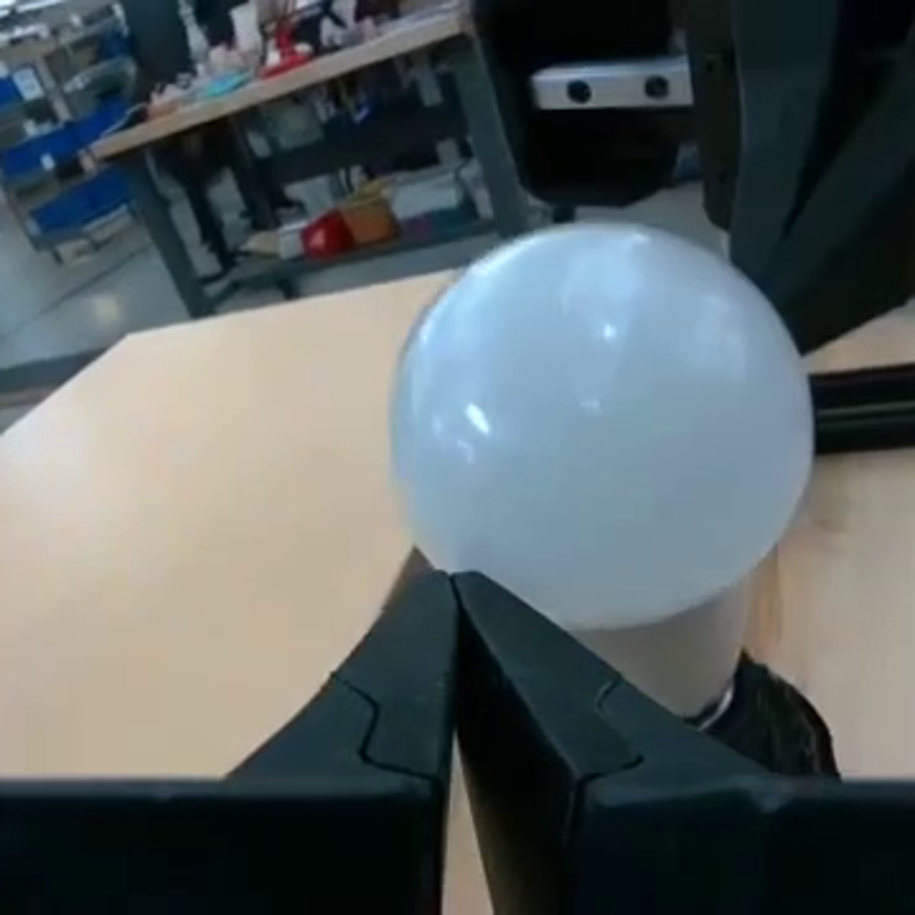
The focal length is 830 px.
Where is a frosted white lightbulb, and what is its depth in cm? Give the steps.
Location: (606, 395)
Edges: (424, 317), (778, 532)
Size in the image = √((778 - 424)² + (532 - 317)²) = 414 px
Actual size ≈ 6.1 cm
Depth = focal length × actual size / size in the image = 830 × 6.1 / 414 = 12.2 cm
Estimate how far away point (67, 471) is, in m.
0.917
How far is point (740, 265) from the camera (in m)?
0.132
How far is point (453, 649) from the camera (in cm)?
8.1
